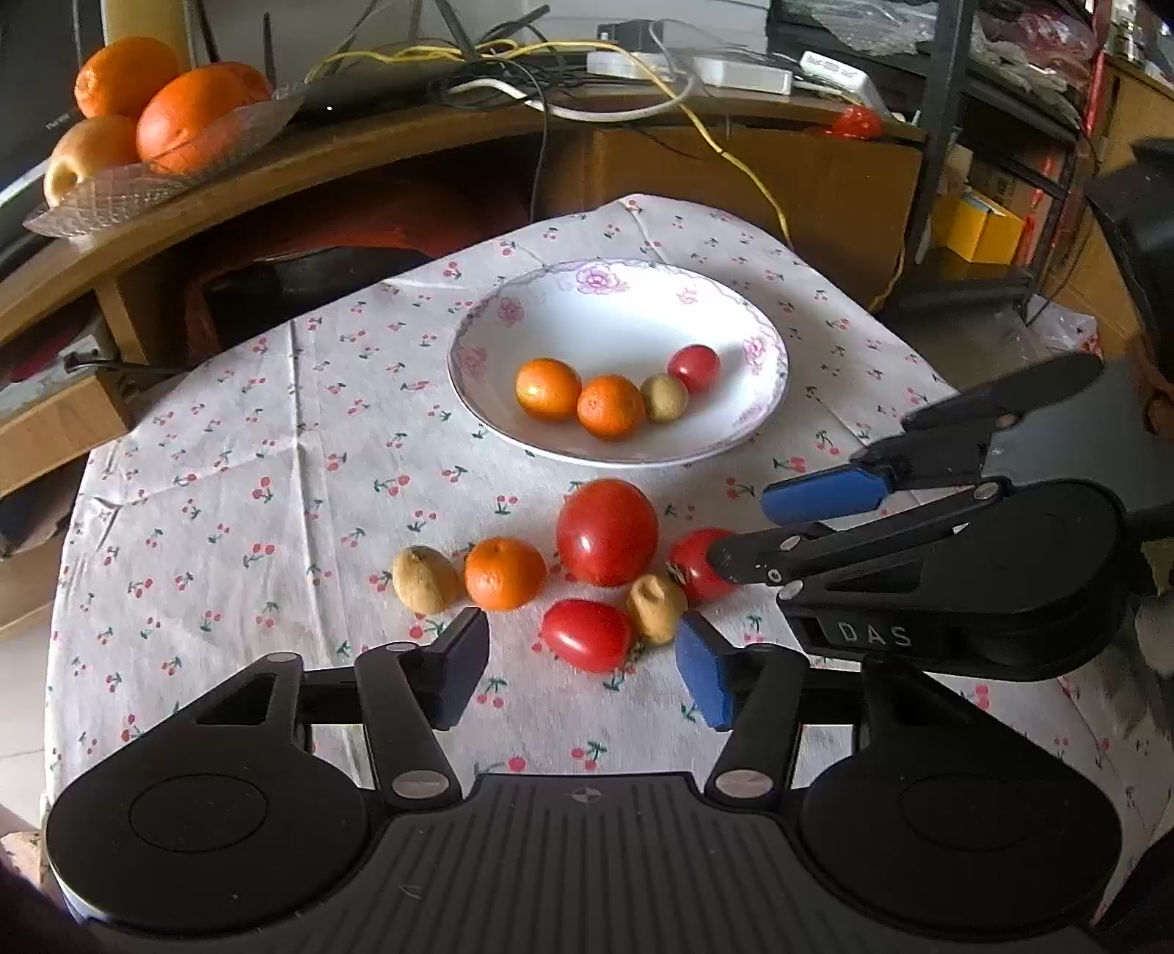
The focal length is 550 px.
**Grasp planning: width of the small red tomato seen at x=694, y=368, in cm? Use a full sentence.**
Side to side, the width of the small red tomato seen at x=694, y=368 is about 2.6 cm.

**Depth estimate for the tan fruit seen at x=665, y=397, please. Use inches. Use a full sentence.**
The tan fruit seen at x=665, y=397 appears at a camera distance of 10.5 in.

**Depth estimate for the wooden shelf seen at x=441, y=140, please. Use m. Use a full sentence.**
Looking through the camera, the wooden shelf seen at x=441, y=140 is about 0.328 m away.

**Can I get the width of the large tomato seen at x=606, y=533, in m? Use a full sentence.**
The width of the large tomato seen at x=606, y=533 is 0.040 m.

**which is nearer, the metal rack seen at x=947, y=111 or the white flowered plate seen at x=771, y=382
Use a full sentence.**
Between the white flowered plate seen at x=771, y=382 and the metal rack seen at x=947, y=111, the nearer to the camera turns out to be the white flowered plate.

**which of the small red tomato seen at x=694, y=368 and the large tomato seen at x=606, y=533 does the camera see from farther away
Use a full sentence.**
Comparing how far the small red tomato seen at x=694, y=368 and the large tomato seen at x=606, y=533 are from the camera, the farther is the small red tomato.

